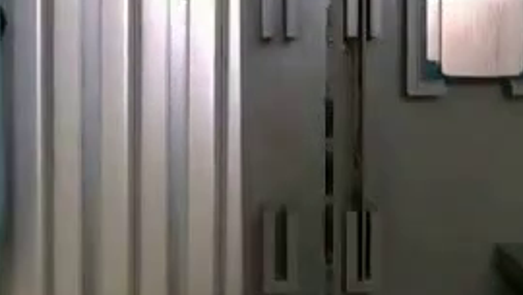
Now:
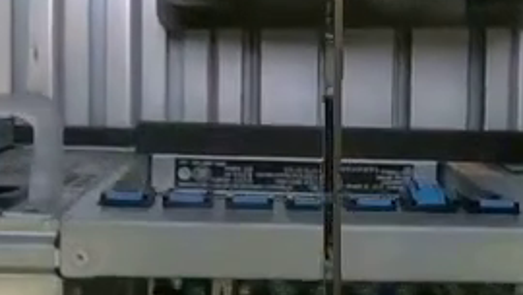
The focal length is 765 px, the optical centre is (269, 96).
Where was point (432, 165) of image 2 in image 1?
out of view
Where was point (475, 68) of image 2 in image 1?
out of view
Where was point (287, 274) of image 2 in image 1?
out of view
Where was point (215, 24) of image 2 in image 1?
out of view
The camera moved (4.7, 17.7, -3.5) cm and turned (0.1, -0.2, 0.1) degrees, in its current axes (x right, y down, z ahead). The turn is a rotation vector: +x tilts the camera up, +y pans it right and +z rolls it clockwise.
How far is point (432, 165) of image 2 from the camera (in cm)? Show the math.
Same point in image 1: out of view, so can't triangulate
Depth by eye ≈ 38.0 cm
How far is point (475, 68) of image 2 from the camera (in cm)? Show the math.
Same point in image 1: out of view, so can't triangulate
Depth by eye ≈ 39.9 cm
